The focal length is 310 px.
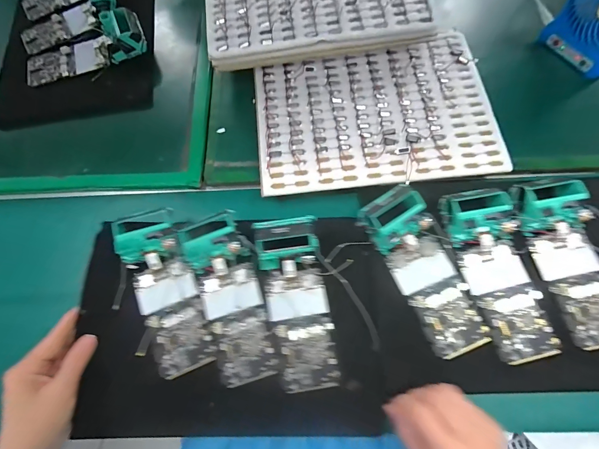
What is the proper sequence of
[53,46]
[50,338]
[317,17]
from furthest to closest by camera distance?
[53,46] > [317,17] > [50,338]

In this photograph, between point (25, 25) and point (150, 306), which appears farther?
point (25, 25)

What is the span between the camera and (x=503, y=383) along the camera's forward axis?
33.5 centimetres

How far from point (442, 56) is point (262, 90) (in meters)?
0.265

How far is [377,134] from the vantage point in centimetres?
41.9

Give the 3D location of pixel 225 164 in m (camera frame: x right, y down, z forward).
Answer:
(-0.105, -0.085, 0.433)

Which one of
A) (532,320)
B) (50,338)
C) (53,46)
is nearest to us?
(50,338)

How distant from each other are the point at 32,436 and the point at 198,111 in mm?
423

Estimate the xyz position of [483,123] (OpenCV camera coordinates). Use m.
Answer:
(0.244, -0.135, 0.423)

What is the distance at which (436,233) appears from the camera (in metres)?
0.380

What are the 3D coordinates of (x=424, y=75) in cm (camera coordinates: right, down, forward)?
(17.7, -21.2, 45.0)

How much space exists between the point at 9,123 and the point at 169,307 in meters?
0.386

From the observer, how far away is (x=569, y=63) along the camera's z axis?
0.476m

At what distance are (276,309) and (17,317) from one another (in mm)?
799

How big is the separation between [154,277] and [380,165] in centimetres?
32.1

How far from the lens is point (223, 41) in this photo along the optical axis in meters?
0.418

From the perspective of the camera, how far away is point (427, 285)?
371 mm

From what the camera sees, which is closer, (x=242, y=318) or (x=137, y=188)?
(x=242, y=318)

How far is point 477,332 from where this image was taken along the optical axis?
1.164 ft

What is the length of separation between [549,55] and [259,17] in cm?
45.1

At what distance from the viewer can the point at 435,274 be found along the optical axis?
374mm

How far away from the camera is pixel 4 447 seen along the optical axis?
265 millimetres

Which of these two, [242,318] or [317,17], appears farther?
[317,17]
